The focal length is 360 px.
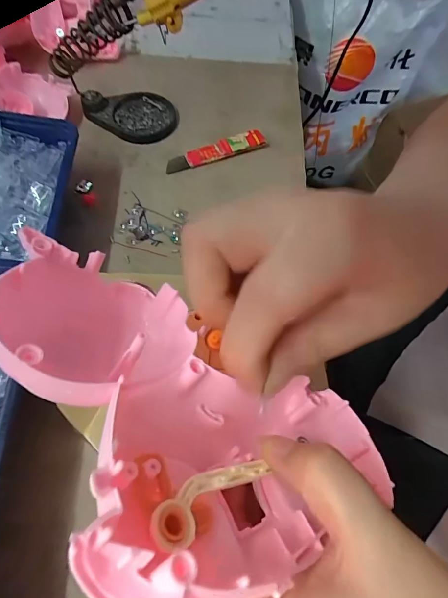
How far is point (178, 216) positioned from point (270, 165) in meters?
0.114

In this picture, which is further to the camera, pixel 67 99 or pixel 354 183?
pixel 354 183

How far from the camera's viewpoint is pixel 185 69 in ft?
1.435

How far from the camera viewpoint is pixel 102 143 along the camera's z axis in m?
0.369

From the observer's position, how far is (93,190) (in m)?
0.332

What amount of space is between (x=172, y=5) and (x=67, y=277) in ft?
0.876

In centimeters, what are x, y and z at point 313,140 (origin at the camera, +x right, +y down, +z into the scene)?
(18.6, -32.9, 74.8)

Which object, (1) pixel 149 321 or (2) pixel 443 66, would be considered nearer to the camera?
(1) pixel 149 321

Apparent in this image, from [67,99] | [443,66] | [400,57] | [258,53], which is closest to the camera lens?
[67,99]

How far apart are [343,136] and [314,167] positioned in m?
0.085

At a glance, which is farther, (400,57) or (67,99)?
(400,57)

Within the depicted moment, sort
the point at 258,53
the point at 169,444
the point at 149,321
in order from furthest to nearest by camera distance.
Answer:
1. the point at 258,53
2. the point at 149,321
3. the point at 169,444

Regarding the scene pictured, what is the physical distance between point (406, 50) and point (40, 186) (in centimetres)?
76.3

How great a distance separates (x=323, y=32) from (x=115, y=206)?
1.978 feet

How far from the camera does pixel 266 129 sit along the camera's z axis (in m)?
0.387

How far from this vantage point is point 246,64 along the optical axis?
41.8 cm

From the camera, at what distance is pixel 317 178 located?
82.0cm

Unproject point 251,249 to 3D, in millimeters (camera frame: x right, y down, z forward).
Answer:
(9, -17, 120)

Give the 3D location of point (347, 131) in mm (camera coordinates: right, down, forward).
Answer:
(256, -345, 746)

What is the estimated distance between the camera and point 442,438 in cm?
24.8

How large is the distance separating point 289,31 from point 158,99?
21.7cm

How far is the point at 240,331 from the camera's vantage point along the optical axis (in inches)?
4.47

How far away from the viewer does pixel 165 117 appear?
15.03 inches
